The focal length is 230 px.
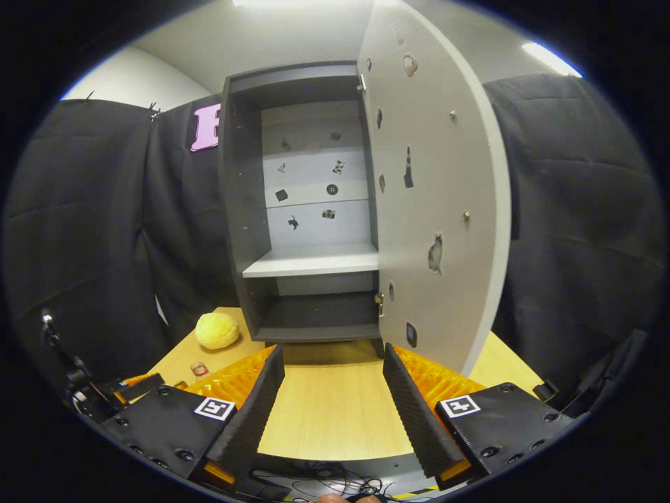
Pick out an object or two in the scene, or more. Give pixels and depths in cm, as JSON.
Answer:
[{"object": "cabinet", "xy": [303, 209], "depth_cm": 72.5}, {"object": "bun", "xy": [216, 330], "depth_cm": 61.0}]

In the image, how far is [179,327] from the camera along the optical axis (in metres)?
0.759

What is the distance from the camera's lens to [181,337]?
0.767m

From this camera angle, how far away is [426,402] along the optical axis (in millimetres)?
71

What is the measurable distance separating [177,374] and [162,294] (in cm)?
42.6

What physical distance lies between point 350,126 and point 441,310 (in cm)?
72.0

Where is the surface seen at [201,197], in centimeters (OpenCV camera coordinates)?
(-52.3, -24.5, 74.0)

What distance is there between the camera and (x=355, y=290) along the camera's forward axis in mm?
808

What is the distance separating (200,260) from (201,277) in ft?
0.261

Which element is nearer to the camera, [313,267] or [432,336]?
[432,336]

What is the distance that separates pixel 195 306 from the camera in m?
0.771

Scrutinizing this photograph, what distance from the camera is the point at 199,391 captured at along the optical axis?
0.073m

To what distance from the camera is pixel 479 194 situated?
0.400 feet

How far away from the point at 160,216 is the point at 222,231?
31.1 cm

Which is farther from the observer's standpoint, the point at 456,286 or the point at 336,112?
the point at 336,112

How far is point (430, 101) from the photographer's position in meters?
0.151

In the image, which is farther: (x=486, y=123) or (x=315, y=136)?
(x=315, y=136)

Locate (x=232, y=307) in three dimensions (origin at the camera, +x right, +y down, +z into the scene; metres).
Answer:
(-0.426, 0.262, 0.826)
